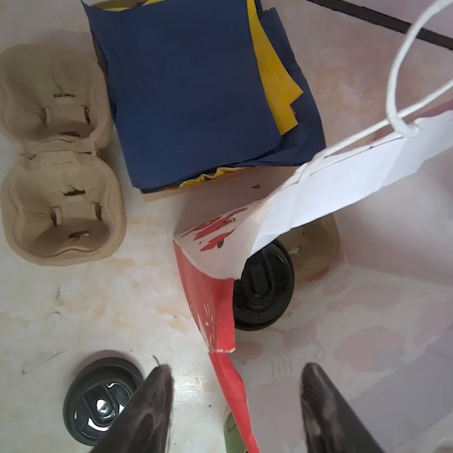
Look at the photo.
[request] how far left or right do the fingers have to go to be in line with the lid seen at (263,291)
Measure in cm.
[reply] 2.9 right
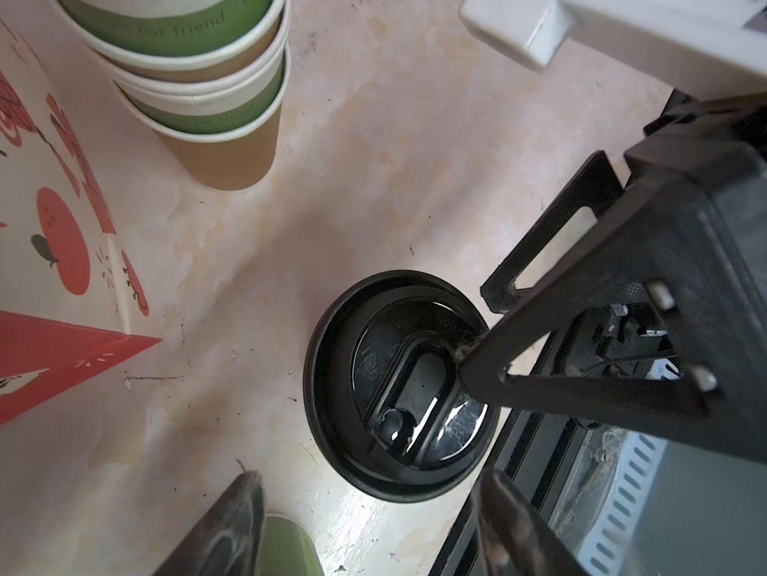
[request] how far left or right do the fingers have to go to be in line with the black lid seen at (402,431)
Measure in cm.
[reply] 1.5 right
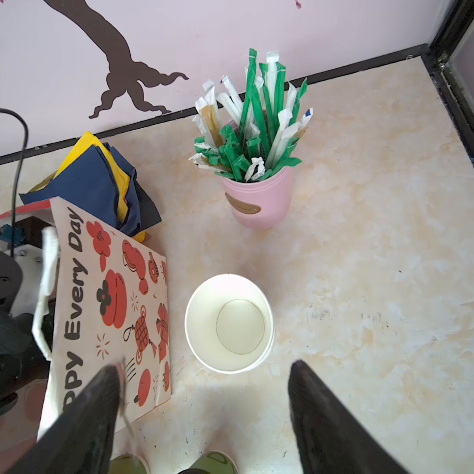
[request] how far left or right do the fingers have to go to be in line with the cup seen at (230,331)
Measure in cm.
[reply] 3.9 right
